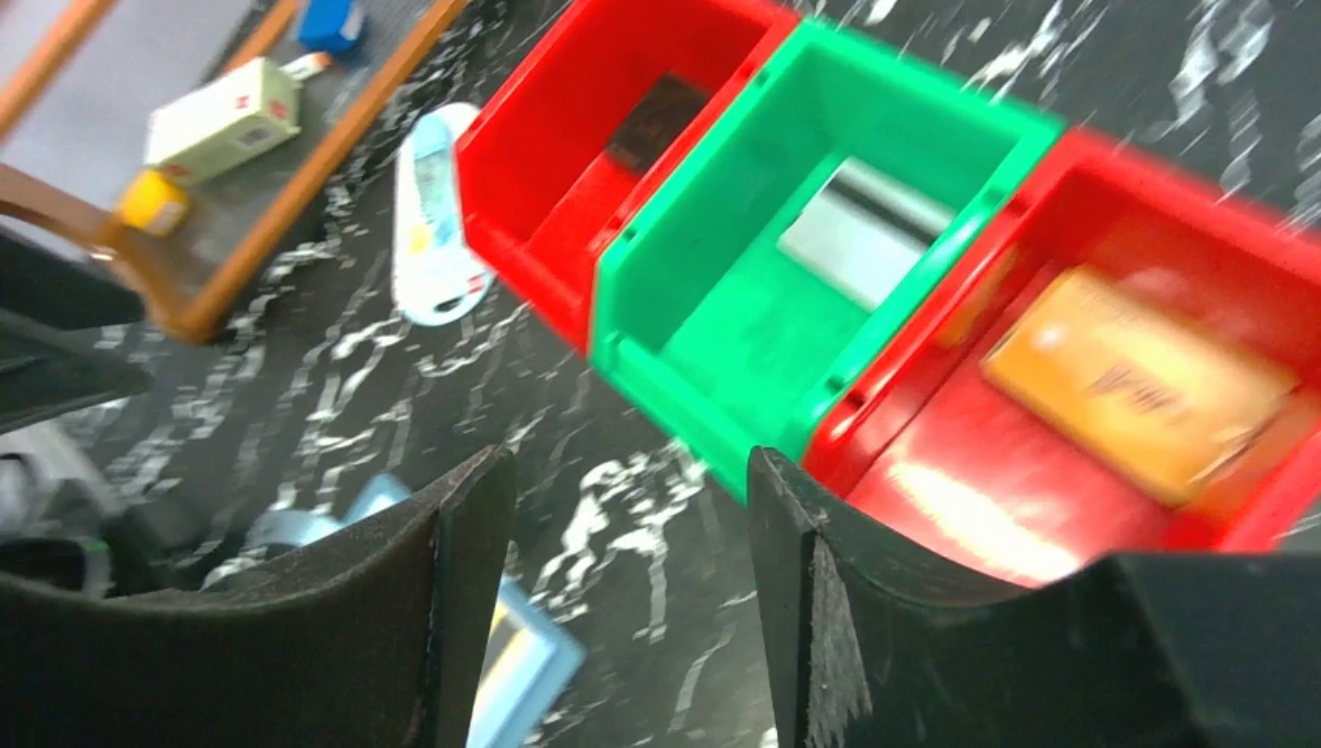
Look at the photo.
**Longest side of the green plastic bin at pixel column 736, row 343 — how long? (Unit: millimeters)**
186 millimeters.

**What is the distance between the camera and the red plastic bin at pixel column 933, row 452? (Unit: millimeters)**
293 millimeters.

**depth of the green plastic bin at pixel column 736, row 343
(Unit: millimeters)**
342 millimeters.

